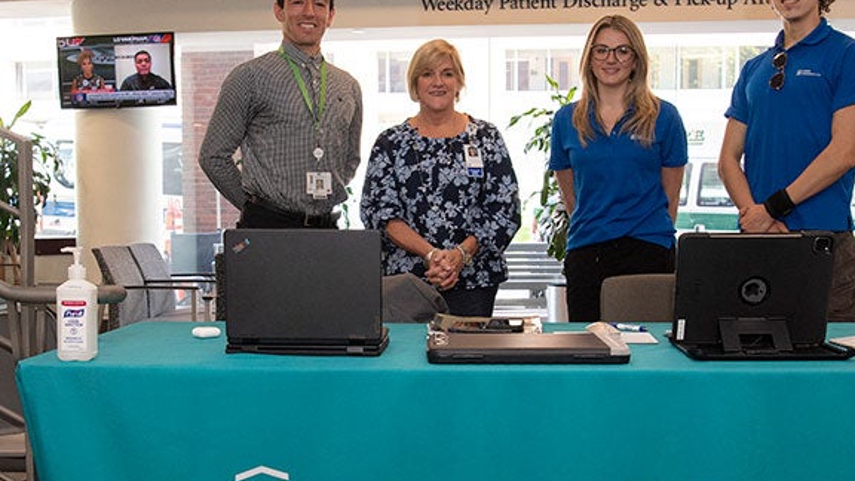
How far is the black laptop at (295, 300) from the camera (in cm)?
161.8
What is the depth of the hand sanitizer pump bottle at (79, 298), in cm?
155.5
